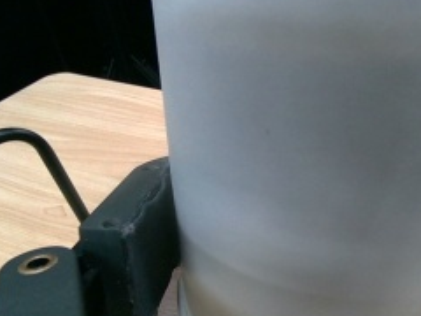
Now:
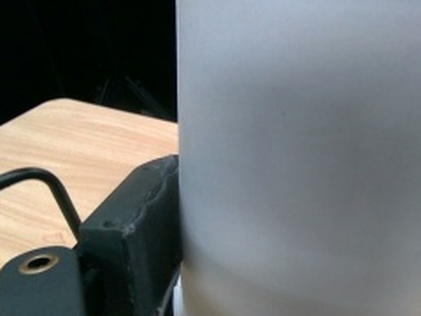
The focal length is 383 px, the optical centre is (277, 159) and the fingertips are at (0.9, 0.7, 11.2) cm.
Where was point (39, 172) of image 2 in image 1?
[27, 134]
